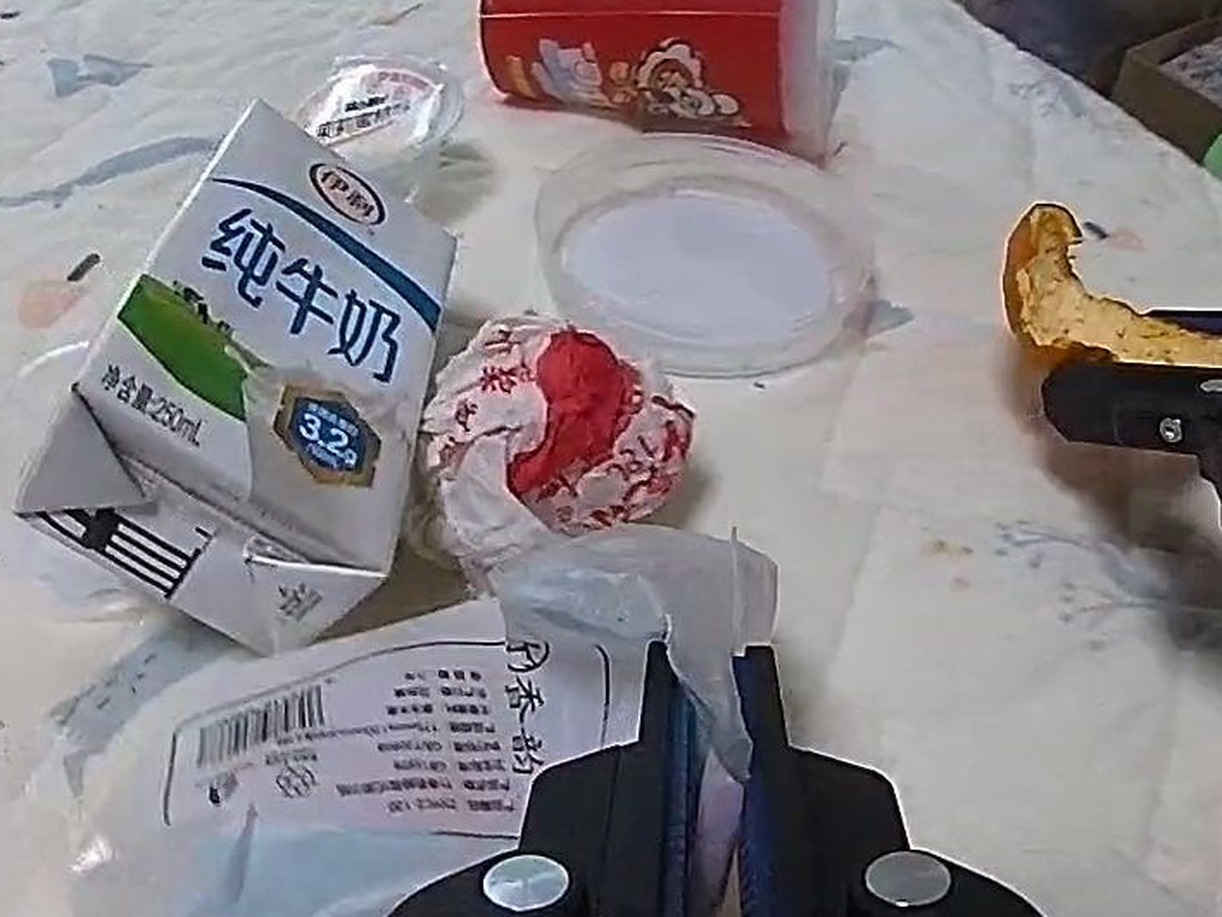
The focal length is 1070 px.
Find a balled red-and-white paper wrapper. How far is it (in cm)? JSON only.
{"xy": [548, 430], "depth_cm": 20.2}
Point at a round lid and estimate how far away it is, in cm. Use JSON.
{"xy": [701, 252], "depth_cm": 31.3}
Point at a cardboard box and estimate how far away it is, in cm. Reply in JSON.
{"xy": [232, 439], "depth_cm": 16.9}
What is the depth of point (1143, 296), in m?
0.321
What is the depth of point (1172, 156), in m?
0.394
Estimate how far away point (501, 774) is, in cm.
13.0
